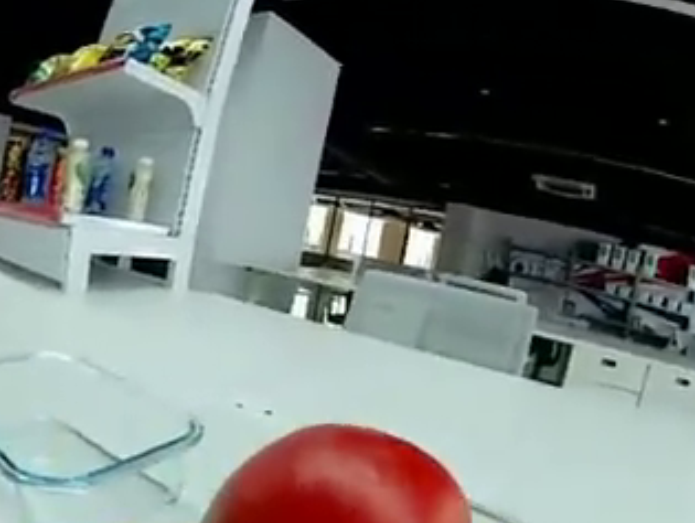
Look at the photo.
1. Range to the surface at (184, 497)? I need it in m.
0.27 m.
2. Is the surface at (186, 54) more in the foreground than the surface at (614, 360)? (Y/N)
Y.
3. the surface at (506, 274) or the surface at (234, 246) nearer to camera
The surface at (234, 246).
4. From this vantage point, how far off is the surface at (237, 349)? I need it in m.
0.71 m.
